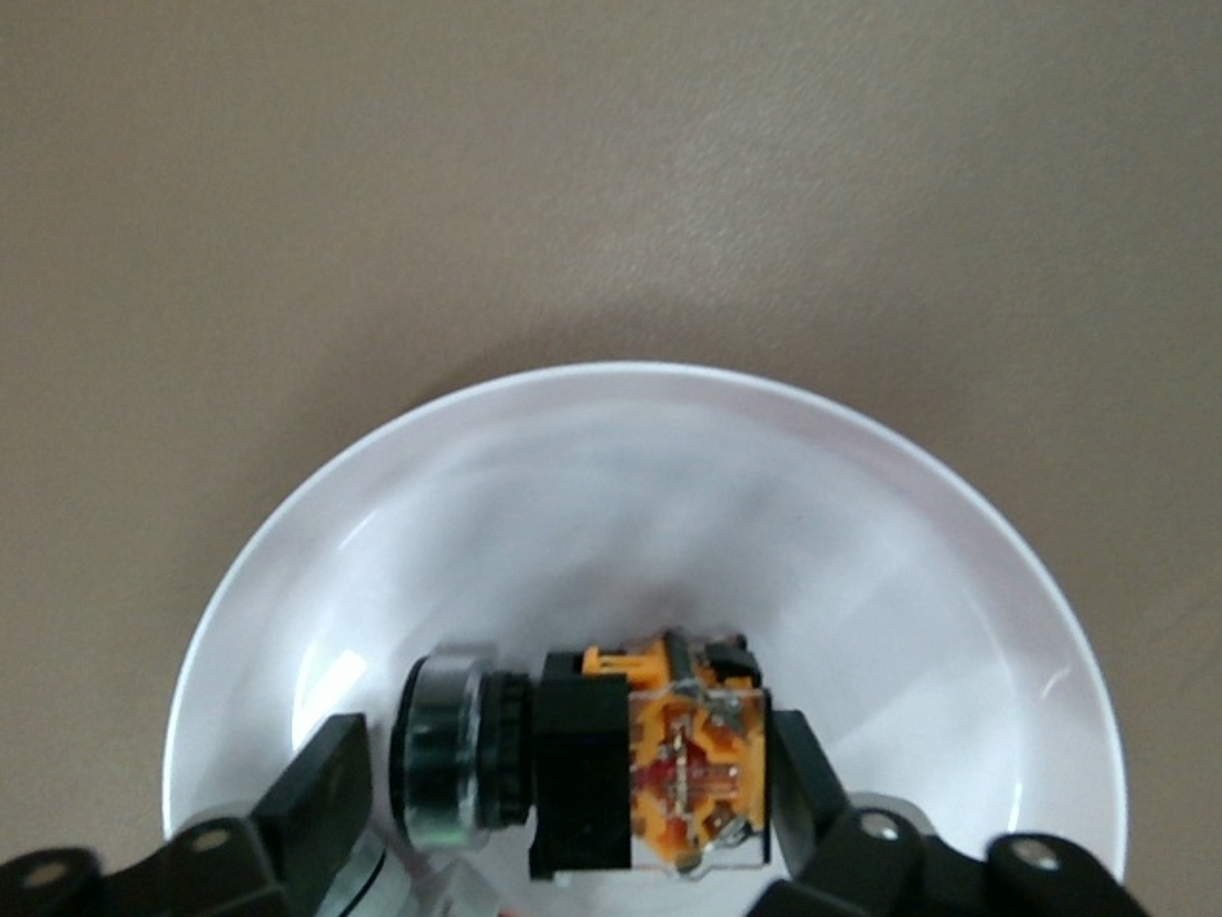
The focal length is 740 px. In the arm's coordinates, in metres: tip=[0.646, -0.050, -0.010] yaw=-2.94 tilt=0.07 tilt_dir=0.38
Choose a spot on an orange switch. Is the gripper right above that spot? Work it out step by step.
Orange switch: at (619, 765)
Where the gripper would land: (566, 730)
Gap right in the picture ≈ 0.013 m
Gap up in the picture ≈ 0.010 m, after correcting for the viewing angle (in raw pixels, the point is below the landing spot)
Picture right, in the arm's axes = (cos(yaw), sin(yaw)) = (cos(-2.94), sin(-2.94)) = (-0.980, -0.200)
Picture up, in the arm's axes = (-sin(yaw), cos(yaw)) = (0.200, -0.980)
Move = gap right × picture right + gap up × picture up = 0.013 × (-0.980, -0.200) + 0.010 × (0.200, -0.980) = (-0.011, -0.012) m
New position = tip + move = (0.646, -0.050) + (-0.011, -0.012) = (0.635, -0.062) m
Distance to move = √((-0.011)² + (-0.012)²) = 0.016 m
Lined up (within 0.02 m)? 0.016 < 0.02, so yes
